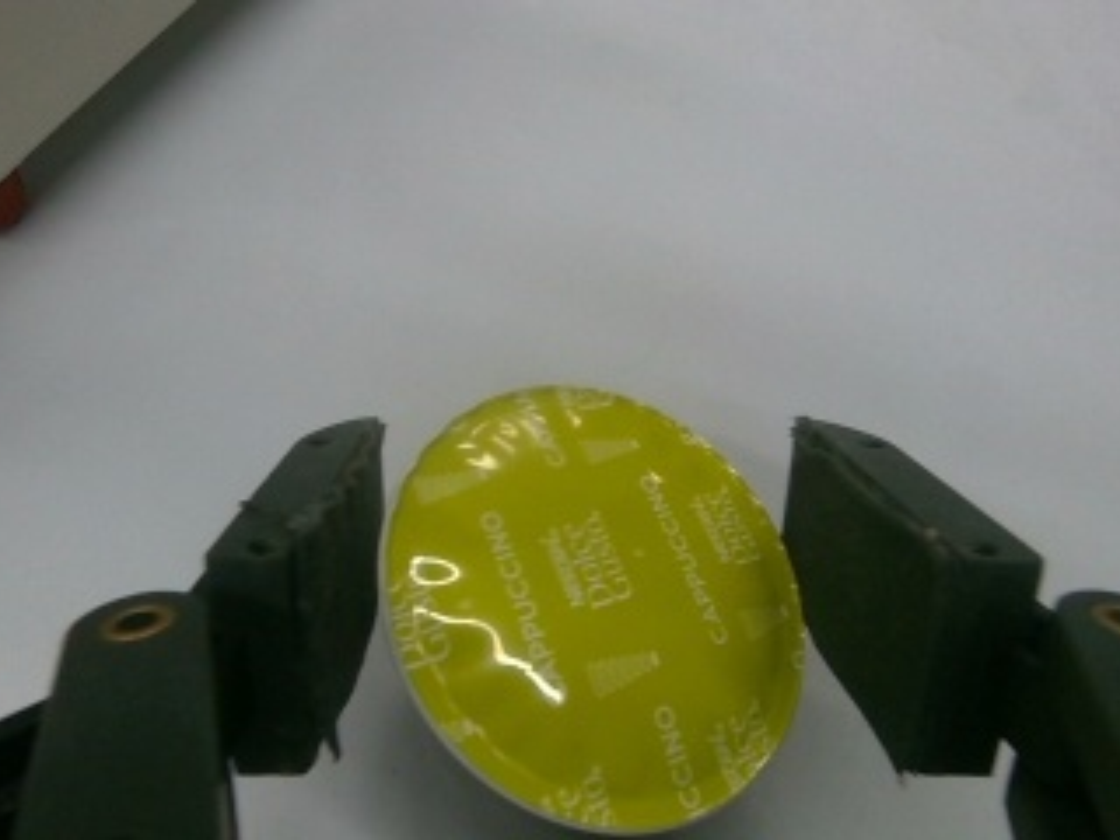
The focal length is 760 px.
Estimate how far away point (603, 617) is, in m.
0.084
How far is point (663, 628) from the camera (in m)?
0.084
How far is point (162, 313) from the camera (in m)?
0.151
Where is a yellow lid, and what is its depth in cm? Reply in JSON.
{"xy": [593, 610], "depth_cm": 8.4}
